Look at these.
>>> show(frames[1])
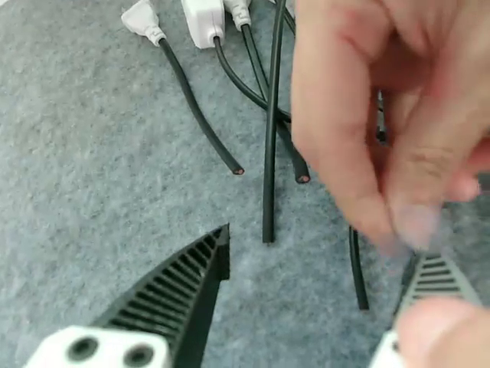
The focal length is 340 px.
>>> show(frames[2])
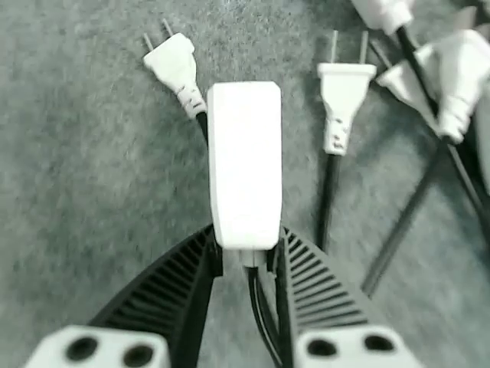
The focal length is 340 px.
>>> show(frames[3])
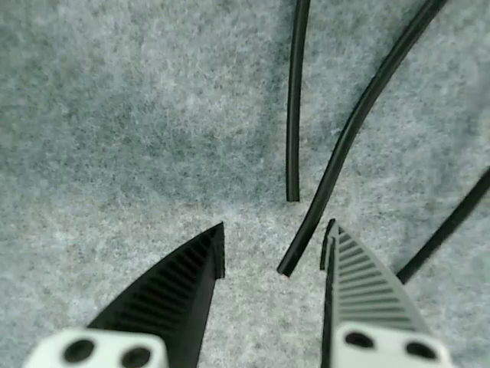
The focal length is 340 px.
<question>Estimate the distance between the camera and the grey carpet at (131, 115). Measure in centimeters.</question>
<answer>12.8</answer>
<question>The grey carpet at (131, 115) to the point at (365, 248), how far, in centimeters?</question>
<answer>9.3</answer>
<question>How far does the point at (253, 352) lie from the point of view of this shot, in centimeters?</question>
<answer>16.0</answer>
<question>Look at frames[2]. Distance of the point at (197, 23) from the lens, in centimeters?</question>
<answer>17.2</answer>
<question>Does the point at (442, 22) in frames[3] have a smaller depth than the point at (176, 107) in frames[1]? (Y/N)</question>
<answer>Y</answer>
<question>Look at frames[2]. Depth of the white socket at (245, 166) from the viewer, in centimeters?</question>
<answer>10.6</answer>
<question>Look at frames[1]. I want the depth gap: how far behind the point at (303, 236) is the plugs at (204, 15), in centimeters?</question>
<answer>5.1</answer>
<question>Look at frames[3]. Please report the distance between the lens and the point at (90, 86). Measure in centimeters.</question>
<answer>12.5</answer>
